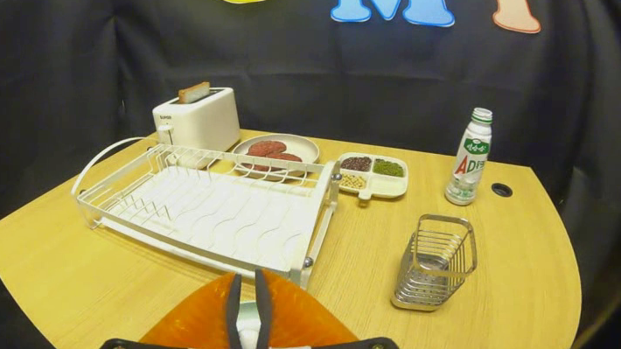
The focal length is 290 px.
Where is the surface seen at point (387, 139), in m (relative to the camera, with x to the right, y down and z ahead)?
(0.232, -0.116, 0.833)

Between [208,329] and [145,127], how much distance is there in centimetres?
108.4

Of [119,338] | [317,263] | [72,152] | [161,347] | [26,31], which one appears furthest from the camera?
[72,152]

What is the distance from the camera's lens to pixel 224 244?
0.390 m

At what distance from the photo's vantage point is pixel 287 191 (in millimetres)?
510

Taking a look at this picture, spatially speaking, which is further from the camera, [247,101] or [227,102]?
[247,101]

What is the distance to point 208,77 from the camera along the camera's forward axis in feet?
2.739

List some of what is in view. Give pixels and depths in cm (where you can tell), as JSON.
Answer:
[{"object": "bottle", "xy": [470, 156], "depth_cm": 45.8}, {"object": "plate", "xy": [306, 150], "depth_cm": 69.5}, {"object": "basket", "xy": [434, 262], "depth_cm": 35.0}, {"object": "spoon", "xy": [248, 324]}, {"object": "table", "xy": [61, 273], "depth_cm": 28.6}, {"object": "dish rack", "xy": [210, 207], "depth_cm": 46.7}]

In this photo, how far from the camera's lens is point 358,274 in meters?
0.364

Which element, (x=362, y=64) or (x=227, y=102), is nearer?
(x=227, y=102)

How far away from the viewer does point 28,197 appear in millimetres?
605

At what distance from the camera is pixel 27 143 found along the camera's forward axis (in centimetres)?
56.8

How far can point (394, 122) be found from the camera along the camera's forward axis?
0.801m

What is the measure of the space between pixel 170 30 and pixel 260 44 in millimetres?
327

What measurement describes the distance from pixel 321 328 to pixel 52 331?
0.364 m

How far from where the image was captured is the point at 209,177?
54.7cm

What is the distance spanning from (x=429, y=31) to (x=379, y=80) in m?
0.226

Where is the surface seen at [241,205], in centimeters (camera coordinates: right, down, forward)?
(-11.5, 6.2, 47.4)
